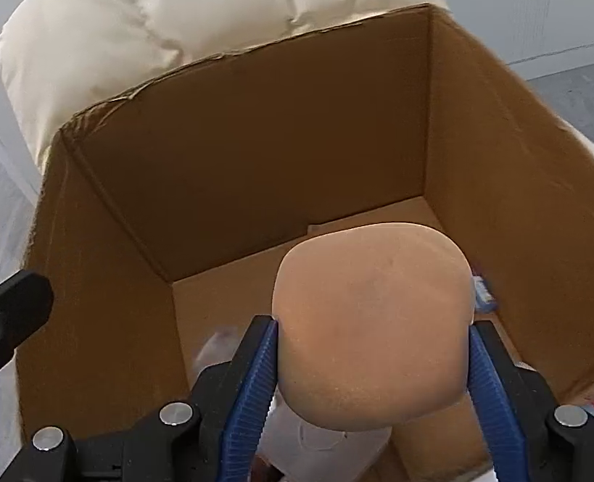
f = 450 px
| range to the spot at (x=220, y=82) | 30 centimeters |
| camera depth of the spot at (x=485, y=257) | 35 centimeters |
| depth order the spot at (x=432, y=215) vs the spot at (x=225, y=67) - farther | the spot at (x=432, y=215) |
